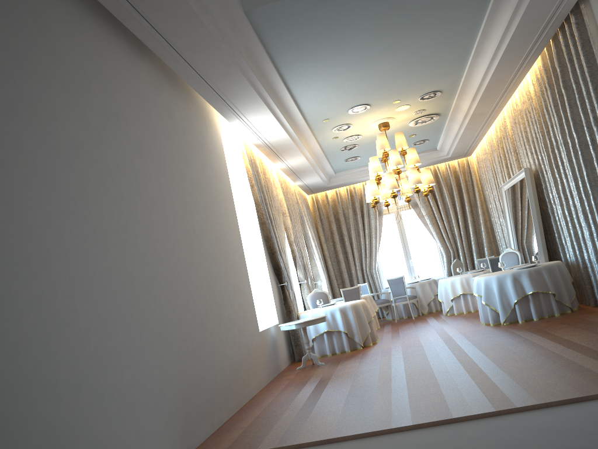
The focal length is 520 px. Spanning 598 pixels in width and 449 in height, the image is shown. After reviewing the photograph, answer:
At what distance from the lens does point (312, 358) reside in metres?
8.58

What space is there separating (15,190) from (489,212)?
13879 millimetres

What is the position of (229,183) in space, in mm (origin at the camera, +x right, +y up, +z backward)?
(-1097, 643, -8207)

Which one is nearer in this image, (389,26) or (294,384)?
(389,26)

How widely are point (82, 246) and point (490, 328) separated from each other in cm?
685

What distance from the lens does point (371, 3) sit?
6039 mm

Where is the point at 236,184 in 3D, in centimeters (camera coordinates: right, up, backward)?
(-117, 75, -968)

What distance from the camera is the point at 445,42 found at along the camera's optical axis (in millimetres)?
7565

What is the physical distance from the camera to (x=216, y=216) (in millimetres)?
7168

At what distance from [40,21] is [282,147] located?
6426 millimetres

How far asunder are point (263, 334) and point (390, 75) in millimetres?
4616

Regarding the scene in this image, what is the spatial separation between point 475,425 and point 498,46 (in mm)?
5713

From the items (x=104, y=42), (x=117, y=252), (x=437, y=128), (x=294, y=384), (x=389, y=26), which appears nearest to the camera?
(x=117, y=252)

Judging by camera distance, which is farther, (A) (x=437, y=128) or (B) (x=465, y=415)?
(A) (x=437, y=128)

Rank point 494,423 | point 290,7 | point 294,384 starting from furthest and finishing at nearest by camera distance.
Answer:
1. point 294,384
2. point 290,7
3. point 494,423

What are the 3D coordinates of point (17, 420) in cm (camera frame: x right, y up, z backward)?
(-154, -107, -283)

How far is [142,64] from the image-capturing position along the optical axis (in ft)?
18.9

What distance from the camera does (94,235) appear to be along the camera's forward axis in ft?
13.2

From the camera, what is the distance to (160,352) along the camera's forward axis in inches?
182

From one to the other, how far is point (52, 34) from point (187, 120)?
9.25 feet

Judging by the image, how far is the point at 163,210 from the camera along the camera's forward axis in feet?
17.8

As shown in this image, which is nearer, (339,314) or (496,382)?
(496,382)

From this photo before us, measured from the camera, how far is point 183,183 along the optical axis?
20.2 ft
